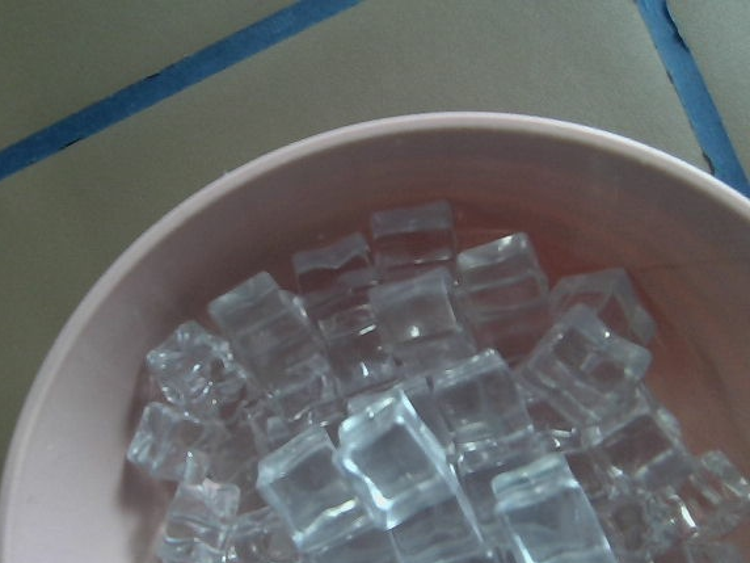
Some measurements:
1. I want to know how far the ice near (302, 484) is from the round pink bowl near (599, 200).
a: 5 centimeters
b: 8 centimeters
c: 15 centimeters
d: 11 centimeters
d
2. Would you mind estimating how wide the ice near (302, 484) is?
a: 4 centimeters
b: 2 centimeters
b
3. Depth to the ice near (302, 484), please.
a: 9 centimeters
b: 32 centimeters
c: 17 centimeters
d: 5 centimeters
c
4. From this vantage point, how far off is the round pink bowl near (599, 200)?
a: 7 centimeters
b: 4 centimeters
c: 14 centimeters
c
